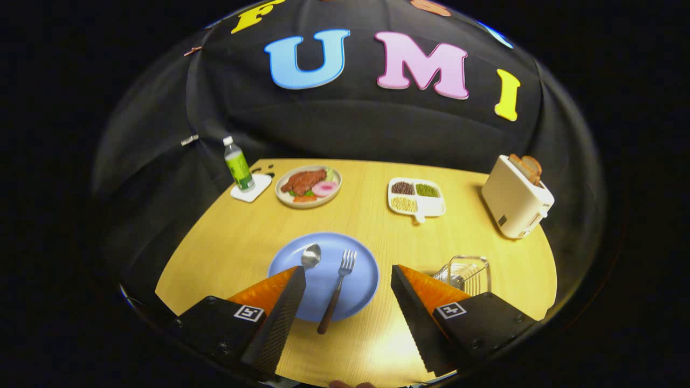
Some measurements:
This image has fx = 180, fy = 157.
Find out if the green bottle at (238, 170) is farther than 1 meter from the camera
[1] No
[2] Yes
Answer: 1
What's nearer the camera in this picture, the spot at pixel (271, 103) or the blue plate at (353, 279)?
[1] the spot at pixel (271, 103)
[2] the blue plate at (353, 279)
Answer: 2
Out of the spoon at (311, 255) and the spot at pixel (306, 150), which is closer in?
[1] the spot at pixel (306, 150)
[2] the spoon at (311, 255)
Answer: 2
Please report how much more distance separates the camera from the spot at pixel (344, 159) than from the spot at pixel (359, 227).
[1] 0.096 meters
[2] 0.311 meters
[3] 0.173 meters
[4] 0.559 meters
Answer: 2
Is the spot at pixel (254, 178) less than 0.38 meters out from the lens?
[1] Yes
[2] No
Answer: 2
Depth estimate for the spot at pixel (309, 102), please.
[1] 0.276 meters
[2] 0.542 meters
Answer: 2
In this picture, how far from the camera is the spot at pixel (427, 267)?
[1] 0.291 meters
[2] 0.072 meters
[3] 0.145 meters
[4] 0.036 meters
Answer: 1
